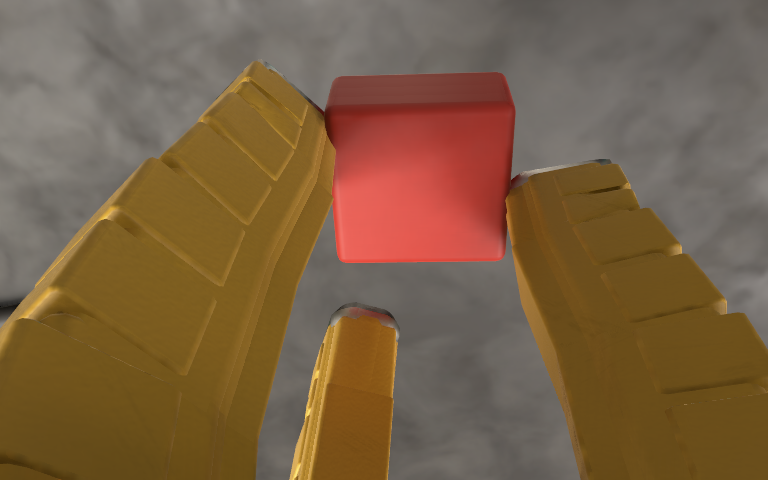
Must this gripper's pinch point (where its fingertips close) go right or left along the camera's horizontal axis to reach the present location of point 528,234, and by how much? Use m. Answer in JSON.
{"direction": "right", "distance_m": 0.022}

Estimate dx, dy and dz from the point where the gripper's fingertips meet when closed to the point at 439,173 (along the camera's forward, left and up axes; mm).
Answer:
(-11, -7, 12)

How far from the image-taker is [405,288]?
0.38 meters

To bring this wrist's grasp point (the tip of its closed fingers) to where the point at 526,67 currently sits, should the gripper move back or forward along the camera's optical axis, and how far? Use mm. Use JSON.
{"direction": "forward", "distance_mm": 173}

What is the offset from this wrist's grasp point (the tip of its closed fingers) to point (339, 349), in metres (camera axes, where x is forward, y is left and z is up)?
(0.002, 0.012, -0.023)

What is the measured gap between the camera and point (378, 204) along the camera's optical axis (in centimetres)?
12.9

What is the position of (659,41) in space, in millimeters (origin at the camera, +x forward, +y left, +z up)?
(299, -122, 88)

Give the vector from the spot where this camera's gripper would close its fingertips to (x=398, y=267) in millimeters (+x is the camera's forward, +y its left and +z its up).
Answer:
(238, -5, -15)

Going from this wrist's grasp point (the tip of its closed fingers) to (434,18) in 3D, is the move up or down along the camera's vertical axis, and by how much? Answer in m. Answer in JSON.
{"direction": "up", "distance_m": 0.097}

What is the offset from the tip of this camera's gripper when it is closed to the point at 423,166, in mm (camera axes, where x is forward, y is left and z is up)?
(-12, -4, 13)

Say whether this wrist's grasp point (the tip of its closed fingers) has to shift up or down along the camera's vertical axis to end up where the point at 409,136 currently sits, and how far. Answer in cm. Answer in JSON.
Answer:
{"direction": "up", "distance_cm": 1.8}

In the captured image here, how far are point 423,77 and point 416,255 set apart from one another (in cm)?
3.5

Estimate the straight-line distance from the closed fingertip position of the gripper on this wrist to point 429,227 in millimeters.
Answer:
8

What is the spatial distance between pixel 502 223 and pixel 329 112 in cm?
3.9

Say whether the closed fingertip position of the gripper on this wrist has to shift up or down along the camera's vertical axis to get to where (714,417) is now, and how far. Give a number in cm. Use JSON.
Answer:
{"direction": "down", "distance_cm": 2.0}

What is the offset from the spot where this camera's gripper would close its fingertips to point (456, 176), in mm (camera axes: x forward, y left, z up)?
(-11, -11, 11)

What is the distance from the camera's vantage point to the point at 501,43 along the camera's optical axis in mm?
303

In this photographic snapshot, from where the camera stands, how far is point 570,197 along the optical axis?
0.12 meters

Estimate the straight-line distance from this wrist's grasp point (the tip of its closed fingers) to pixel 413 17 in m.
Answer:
0.19

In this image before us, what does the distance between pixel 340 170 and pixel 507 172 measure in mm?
31
